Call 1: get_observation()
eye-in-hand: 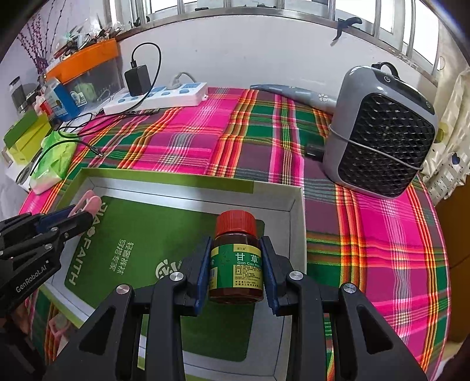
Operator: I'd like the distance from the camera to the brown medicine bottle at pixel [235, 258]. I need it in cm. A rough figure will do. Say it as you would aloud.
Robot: nine centimetres
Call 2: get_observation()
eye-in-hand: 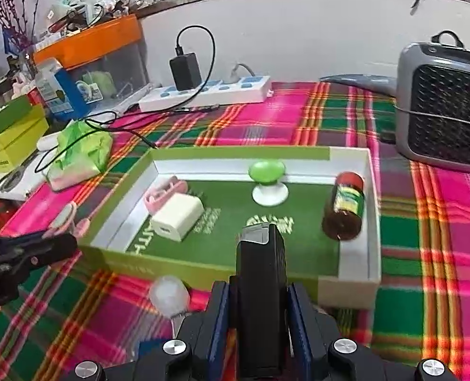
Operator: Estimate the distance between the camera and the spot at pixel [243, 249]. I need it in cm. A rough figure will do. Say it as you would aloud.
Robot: twelve centimetres
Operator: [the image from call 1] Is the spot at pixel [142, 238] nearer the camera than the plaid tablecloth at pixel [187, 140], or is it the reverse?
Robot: the spot at pixel [142, 238]
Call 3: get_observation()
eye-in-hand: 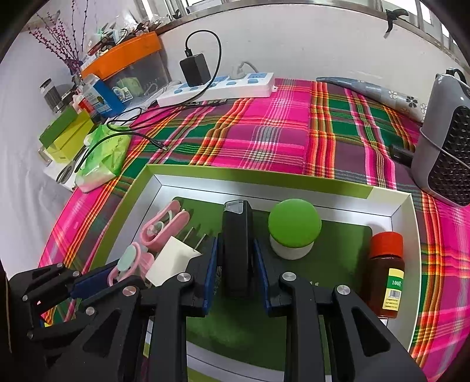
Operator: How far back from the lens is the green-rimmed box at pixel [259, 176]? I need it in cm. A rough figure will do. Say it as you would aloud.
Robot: thirteen centimetres
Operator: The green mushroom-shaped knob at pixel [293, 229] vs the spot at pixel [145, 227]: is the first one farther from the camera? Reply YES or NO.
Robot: NO
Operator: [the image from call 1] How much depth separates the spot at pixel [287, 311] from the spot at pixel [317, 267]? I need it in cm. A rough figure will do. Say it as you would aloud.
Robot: six centimetres
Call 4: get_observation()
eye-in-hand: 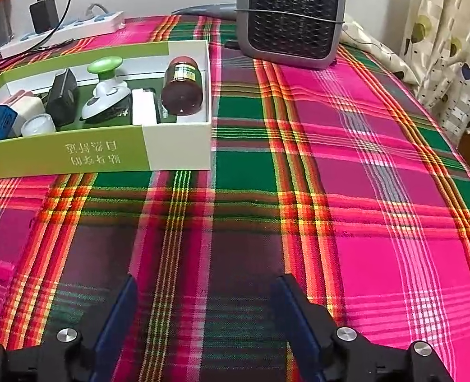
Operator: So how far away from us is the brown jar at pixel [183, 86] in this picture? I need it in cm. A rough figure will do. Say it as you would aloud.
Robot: nineteen centimetres
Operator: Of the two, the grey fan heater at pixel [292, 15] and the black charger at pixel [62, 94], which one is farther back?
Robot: the grey fan heater
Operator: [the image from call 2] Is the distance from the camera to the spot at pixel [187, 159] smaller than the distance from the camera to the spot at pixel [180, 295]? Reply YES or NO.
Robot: NO
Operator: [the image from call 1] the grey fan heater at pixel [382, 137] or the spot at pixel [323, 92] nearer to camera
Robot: the grey fan heater at pixel [382, 137]
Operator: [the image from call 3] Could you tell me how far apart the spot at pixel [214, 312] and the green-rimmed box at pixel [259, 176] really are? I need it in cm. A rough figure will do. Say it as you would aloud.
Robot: ten centimetres
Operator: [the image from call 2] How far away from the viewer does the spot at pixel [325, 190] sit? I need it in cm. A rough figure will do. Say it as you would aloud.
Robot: twenty-seven centimetres
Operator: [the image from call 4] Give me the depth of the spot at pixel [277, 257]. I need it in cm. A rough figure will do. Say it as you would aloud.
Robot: thirteen centimetres
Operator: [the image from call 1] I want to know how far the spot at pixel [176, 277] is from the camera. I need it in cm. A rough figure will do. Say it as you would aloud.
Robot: seven centimetres
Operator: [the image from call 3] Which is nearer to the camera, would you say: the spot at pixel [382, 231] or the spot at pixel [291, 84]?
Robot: the spot at pixel [382, 231]
